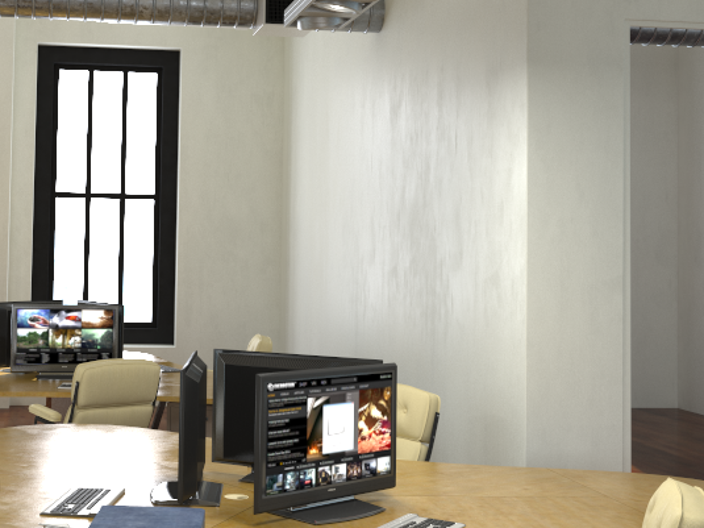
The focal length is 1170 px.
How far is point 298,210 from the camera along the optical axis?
1217cm

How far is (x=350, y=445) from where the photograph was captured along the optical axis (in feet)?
15.4

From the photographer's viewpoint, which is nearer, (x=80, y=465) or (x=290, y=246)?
(x=80, y=465)

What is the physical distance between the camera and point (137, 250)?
808 inches

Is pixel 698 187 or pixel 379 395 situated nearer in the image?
pixel 379 395

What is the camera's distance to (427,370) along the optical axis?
7970mm

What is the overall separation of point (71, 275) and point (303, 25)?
14979mm

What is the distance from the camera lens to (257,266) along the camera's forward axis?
12996 millimetres

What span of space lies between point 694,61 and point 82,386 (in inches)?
362

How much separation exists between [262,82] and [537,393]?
24.3ft

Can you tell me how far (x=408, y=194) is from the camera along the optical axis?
8.40 m

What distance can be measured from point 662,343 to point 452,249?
7.37 m

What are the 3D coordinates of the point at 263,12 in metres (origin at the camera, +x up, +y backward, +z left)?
(1.86, -8.55, 0.65)

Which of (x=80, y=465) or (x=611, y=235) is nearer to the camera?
(x=80, y=465)

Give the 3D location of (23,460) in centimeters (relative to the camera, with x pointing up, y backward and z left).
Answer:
(-92, -537, 154)

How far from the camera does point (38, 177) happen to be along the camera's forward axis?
1256 cm

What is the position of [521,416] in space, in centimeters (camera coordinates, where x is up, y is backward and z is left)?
(-80, -641, -88)

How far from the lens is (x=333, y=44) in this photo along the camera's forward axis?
1070cm

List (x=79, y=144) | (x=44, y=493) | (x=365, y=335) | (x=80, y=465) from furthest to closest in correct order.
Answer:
(x=79, y=144) > (x=365, y=335) > (x=80, y=465) > (x=44, y=493)

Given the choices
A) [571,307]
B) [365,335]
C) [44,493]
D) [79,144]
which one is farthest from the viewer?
[79,144]

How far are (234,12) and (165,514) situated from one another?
5.96 meters

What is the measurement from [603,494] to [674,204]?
9526mm

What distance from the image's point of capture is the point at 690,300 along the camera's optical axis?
1395cm
